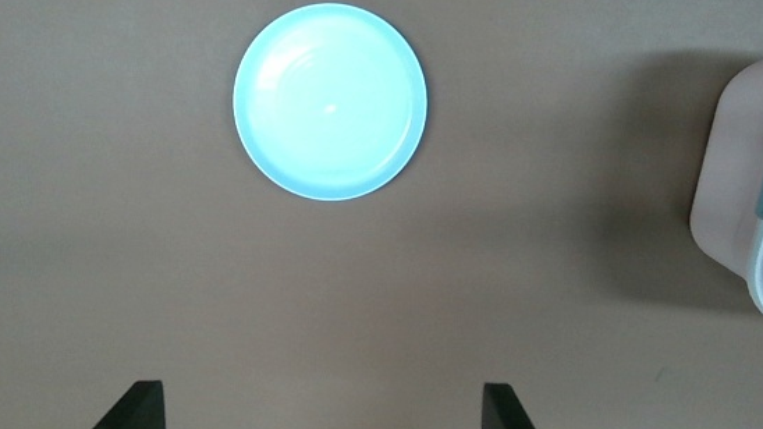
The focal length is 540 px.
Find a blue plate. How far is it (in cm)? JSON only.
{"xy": [329, 84], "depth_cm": 52.1}
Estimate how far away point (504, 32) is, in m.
0.510
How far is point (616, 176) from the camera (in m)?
0.537
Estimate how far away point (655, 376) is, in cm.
58.5
